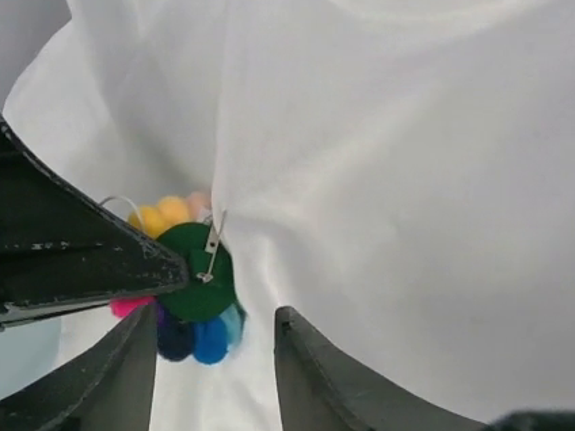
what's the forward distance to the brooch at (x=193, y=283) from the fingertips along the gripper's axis Close to 2.1 inches.
